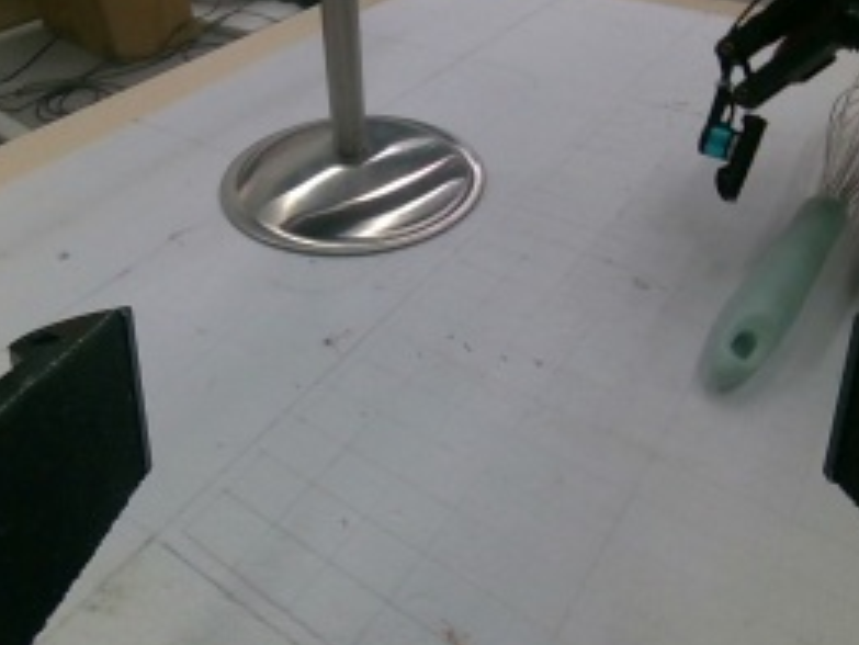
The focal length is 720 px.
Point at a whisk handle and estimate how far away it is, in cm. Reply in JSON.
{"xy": [755, 320], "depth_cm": 28.3}
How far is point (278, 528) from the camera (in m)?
0.241
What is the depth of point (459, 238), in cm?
36.6
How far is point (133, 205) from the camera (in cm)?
39.7
